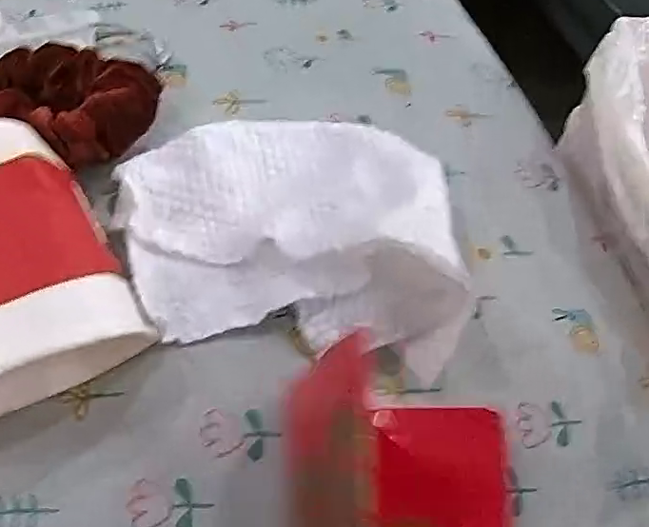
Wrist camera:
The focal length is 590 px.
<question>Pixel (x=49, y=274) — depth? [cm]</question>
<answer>15.1 cm.</answer>
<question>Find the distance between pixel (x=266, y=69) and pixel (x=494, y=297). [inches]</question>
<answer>5.5 in.</answer>
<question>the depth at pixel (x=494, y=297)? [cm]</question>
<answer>19.7 cm.</answer>
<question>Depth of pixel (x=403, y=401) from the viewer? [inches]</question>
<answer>6.8 in.</answer>
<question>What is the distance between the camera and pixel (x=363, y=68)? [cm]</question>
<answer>26.0 cm.</answer>
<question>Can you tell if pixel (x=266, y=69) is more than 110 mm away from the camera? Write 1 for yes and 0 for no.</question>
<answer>1</answer>
